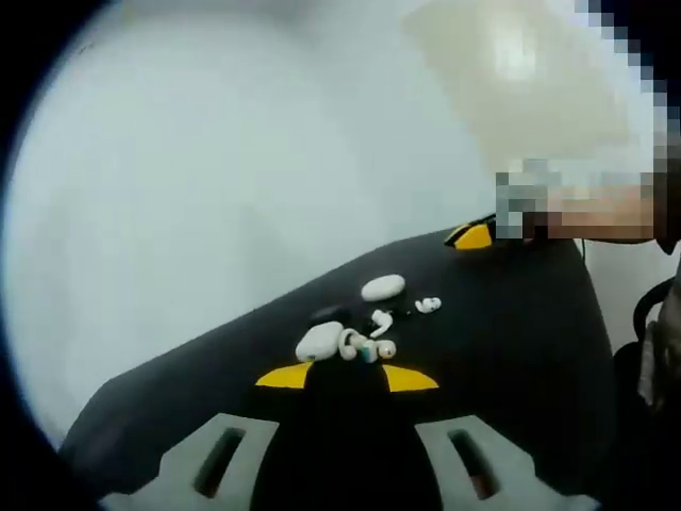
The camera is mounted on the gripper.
Can you tell me whether the black table at [511, 352] or the pale wall at [213, 181] is closer to the camera? Reply in plain English.

The closer one is the black table.

Compute the depth of the point at [234, 184] in camera coordinates. Reply in plain English.

588 mm from the camera.

Compared with the point at [156, 230], is the closed white oval case at [384, 285] closer to the camera?

Yep

What's the as-the-crow-flies distance from the pale wall at [213, 181] to the point at [281, 78]? Reply in plain English.

I'd say 626 mm.

Report the depth value at the point at [281, 78]. Reply in plain English.

It's 726 mm away.

Please tell me whether the point at [260, 115] or the point at [395, 372] is farther from the camera. Reply in plain English.

That's the point at [260, 115].

What depth does the camera see the point at [196, 281] at? Reply in plain English.

Its depth is about 491 mm.

